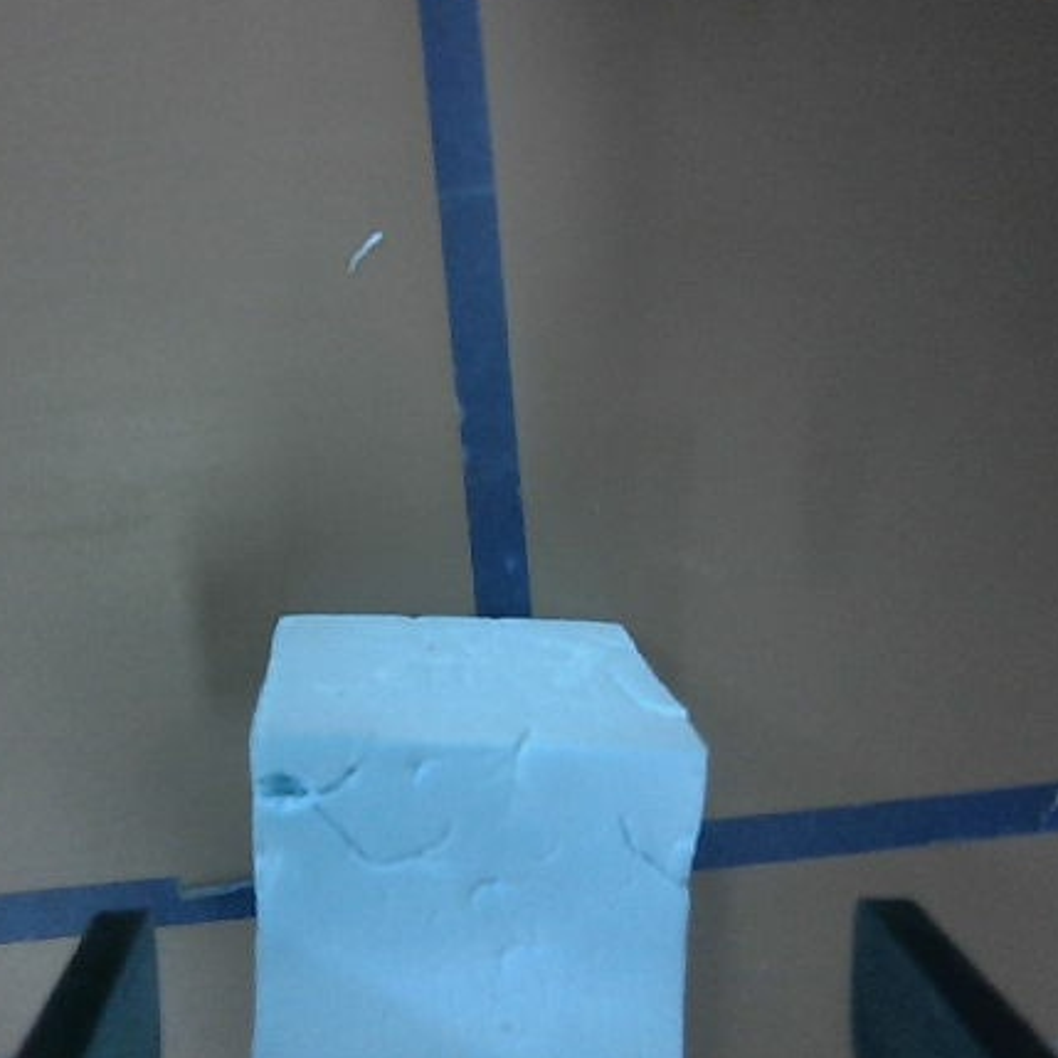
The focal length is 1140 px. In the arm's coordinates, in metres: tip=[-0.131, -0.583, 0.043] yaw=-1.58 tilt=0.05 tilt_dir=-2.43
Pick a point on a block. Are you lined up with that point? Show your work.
Block: at (482, 785)
Spot straight below the gripper: (497, 930)
Error right in the picture ≈ -0.003 m
Error up in the picture ≈ 0.026 m
Picture right, in the arm's axes = (cos(yaw), sin(yaw)) = (cos(-1.58), sin(-1.58)) = (-0.009, -1.000)
Picture up, in the arm's axes = (-sin(yaw), cos(yaw)) = (1.000, -0.009)
Move = error right × picture right + error up × picture up = -0.003 × (-0.009, -1.000) + 0.026 × (1.000, -0.009) = (0.026, 0.003) m
Goal = tip + move = (-0.131, -0.583) + (0.026, 0.003) = (-0.105, -0.580) m
Distance to move = √(0.026² + 0.003²) = 0.026 m
Lined up (within 0.02 m)? 0.026 ≥ 0.02, so no
